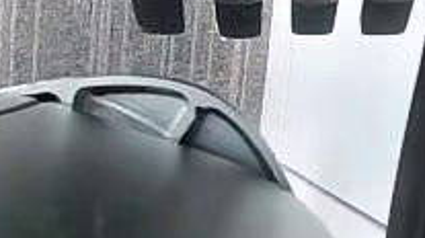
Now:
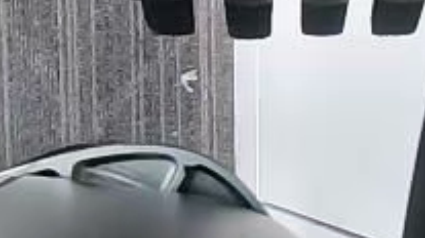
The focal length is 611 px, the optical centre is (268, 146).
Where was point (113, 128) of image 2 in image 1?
[143, 69]
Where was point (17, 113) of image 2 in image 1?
[47, 43]
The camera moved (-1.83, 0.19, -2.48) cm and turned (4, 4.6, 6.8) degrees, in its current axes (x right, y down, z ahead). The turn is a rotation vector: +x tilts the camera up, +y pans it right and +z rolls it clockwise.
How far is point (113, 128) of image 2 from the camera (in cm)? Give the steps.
In image 1: (143, 69)
Lens distortion: small
With the camera's turn undone = (143, 69) rotated by (-4, -4.6, -6.8) degrees = (86, 129)
Parallax in x = 86 − 113 = -27 px
Pixels from centre = 86 − 268 = -182 px
Depth = (focal length × move right − pixels from centre × move ahead) / parallax = (611 × (-1.83) − (-182) × (-2.48)) / (-27) = (-1118.13 − 451.36) / (-27) = -1569.49 / (-27) = 58.1 cm
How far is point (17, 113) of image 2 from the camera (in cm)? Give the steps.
In image 1: (47, 43)
Lens distortion: small
With the camera's turn undone = (47, 43) rotated by (-4, -4.6, -6.8) degrees = (-17, 114)
Parallax in x = -17 − 17 = -34 px
Pixels from centre = -17 − 268 = -285 px
Depth = (focal length × move right − pixels from centre × move ahead) / parallax = (611 × (-1.83) − (-285) × (-2.48)) / (-34) = (-1118.13 − 706.8) / (-34) = -1824.93 / (-34) = 53.7 cm
